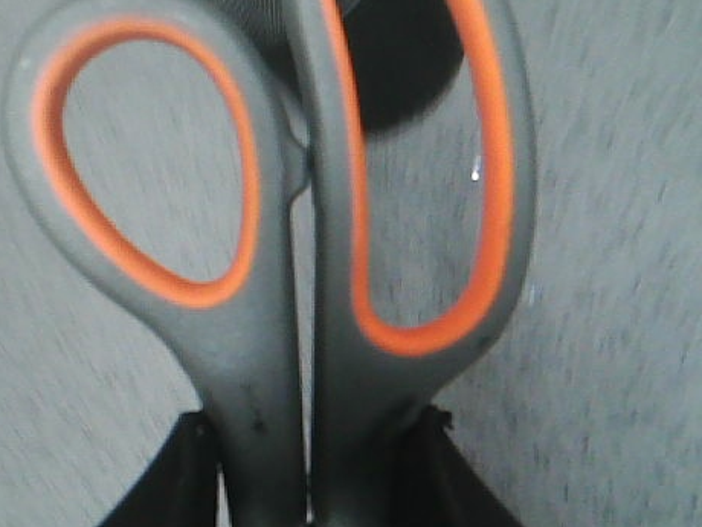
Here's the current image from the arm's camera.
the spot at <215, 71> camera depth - 10 centimeters
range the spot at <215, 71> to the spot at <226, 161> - 25 centimeters
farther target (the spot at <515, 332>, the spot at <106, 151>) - the spot at <106, 151>
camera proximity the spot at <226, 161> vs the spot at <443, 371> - the spot at <443, 371>
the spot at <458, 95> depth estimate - 31 centimeters
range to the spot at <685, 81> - 28 centimeters
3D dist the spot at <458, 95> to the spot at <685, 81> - 8 centimeters
